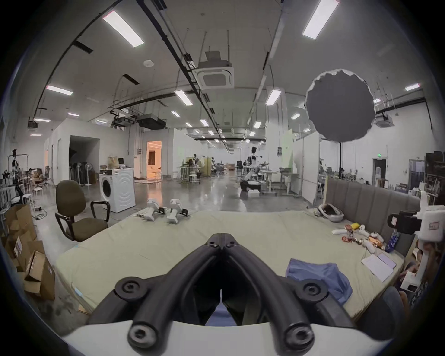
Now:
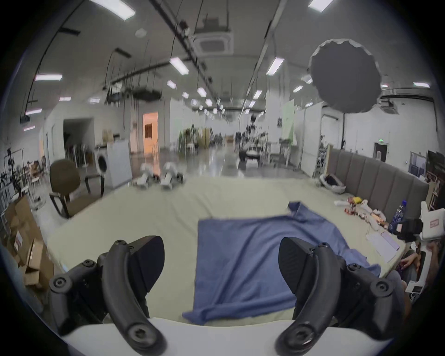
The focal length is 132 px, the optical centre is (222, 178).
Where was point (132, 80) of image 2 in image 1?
[138, 107]
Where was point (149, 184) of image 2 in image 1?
[155, 217]
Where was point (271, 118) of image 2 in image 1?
[270, 147]
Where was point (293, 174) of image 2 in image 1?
[294, 201]
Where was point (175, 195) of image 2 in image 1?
[181, 230]
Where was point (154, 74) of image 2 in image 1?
[159, 103]
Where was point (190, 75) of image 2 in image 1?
[193, 106]
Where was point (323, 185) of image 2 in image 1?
[322, 215]
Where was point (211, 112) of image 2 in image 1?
[213, 141]
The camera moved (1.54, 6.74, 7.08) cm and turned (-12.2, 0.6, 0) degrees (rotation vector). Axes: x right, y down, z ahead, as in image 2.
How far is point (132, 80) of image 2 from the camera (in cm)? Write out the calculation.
Match in image 1: (138, 107)
Lens distortion: too large to triangulate
Estimated depth: about 463.0 cm
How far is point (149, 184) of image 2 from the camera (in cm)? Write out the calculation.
Match in image 1: (155, 217)
Lens distortion: too large to triangulate
Estimated depth: about 99.0 cm
